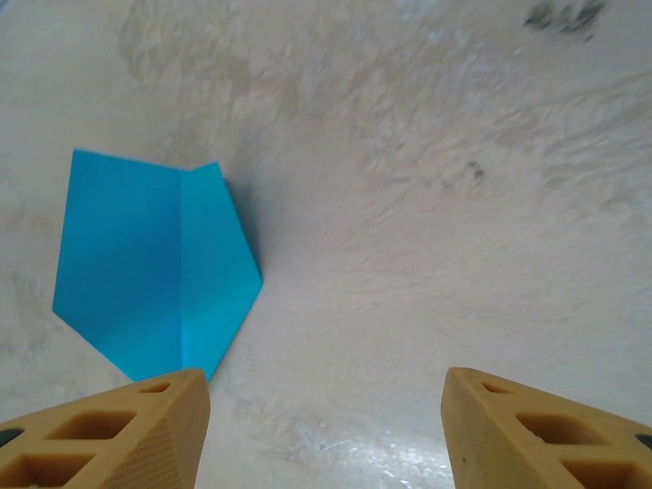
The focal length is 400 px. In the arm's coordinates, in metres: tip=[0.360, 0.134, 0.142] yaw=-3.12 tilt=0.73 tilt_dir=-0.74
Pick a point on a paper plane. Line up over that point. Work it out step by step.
Paper plane: pixel (152, 265)
Spot straight below the gripper: (467, 310)
Error right in the picture ≈ -0.197 m
Error up in the picture ≈ 0.019 m
Picture right, in the arm's axes = (cos(yaw), sin(yaw)) = (cos(-3.12), sin(-3.12)) = (-1.000, -0.022)
Picture up, in the arm's axes = (-sin(yaw), cos(yaw)) = (0.022, -1.000)
Move = error right * picture right + error up * picture up = -0.197 * (-1.000, -0.022) + 0.019 * (0.022, -1.000) = (0.197, -0.015) m
Goal = tip + move = (0.360, 0.134) + (0.197, -0.015) = (0.557, 0.119) m
Length of the move = sqrt(0.197^2 + (-0.015)^2) = 0.198 m
Lined up already (within 0.02 m)? 0.198 >= 0.02, so no
